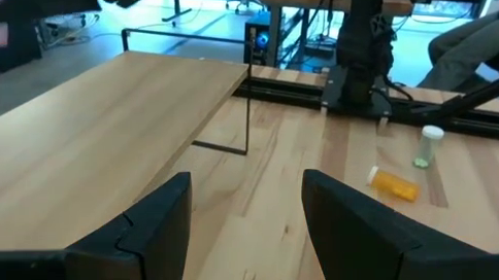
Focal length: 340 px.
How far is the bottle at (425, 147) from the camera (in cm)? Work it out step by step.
Physical span ~ 6.5 cm
Opposite edges: (417, 166), (435, 126)
Span in the image = sqrt((435 - 417)**2 + (166 - 126)**2) = 44 px
Depth = focal length * physical span / span in the image = 340 * 6.5 / 44 = 50.2 cm
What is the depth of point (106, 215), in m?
0.222
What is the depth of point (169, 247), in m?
0.076
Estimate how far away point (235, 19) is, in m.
4.035
